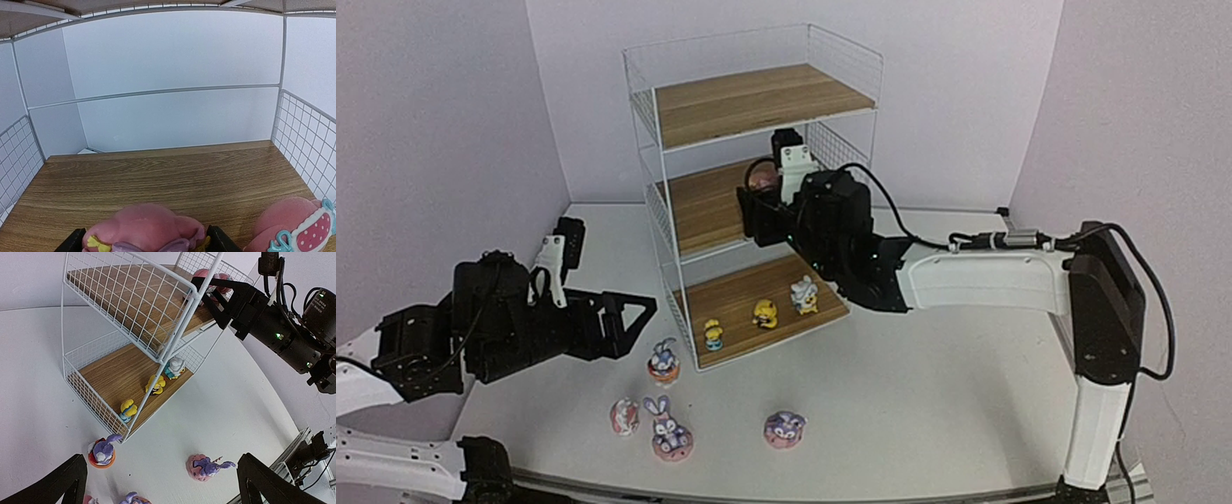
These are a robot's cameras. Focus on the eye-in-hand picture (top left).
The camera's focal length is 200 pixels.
viewer distance to the pink bow figurine @ x=147, y=233: 7.1 centimeters
range to the teal bow @ x=282, y=248 from gripper tips: 6.5 centimeters
Gripper-view vertical move to the pink bow figurine @ x=147, y=233: up
